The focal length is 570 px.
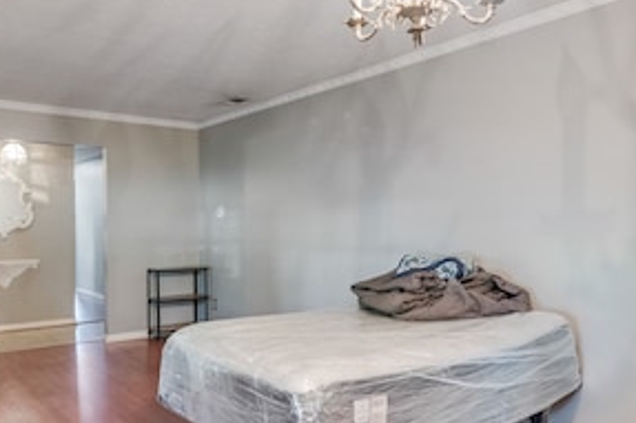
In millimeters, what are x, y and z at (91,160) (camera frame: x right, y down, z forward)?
(-3050, -671, 7509)

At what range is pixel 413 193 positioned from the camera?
4.12 m

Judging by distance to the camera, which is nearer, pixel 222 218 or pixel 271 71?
pixel 271 71

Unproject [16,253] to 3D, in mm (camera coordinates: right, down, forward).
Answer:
(-3730, 525, 6825)

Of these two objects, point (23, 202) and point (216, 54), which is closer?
point (216, 54)

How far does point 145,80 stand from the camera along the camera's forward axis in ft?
15.5

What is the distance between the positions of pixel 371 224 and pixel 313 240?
0.77m

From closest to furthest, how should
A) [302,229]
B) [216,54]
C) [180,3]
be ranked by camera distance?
[180,3] < [216,54] < [302,229]

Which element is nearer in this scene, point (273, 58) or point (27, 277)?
point (273, 58)

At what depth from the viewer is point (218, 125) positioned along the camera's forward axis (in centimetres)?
633

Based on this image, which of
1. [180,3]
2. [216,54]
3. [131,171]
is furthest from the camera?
[131,171]

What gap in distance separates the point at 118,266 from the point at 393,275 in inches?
142

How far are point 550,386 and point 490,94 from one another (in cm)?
176

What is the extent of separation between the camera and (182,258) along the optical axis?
21.6 ft

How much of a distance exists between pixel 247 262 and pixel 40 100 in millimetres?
2547

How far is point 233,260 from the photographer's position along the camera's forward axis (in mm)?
6131

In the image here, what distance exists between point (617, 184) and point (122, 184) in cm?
477

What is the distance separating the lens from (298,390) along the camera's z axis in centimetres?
206

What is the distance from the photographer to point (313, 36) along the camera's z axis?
3738mm

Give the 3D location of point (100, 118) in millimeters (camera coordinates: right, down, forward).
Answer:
(-2303, -968, 5916)

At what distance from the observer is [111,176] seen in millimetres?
6044

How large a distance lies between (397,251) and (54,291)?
494 cm

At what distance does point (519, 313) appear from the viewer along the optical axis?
328cm
